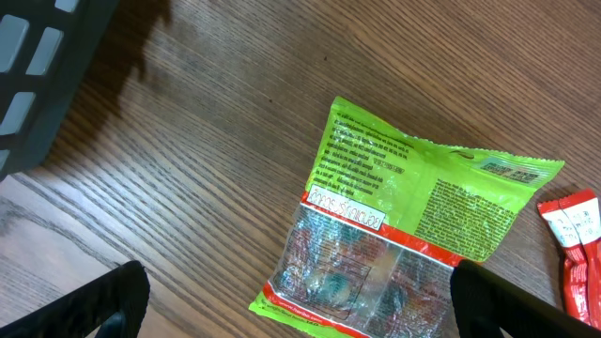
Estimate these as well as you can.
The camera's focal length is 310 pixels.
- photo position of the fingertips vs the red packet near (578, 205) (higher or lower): lower
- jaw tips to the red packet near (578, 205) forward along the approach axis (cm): 10.1
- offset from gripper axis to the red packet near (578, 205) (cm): 18.7 to the right, then 3.8 down
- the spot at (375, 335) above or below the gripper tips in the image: below
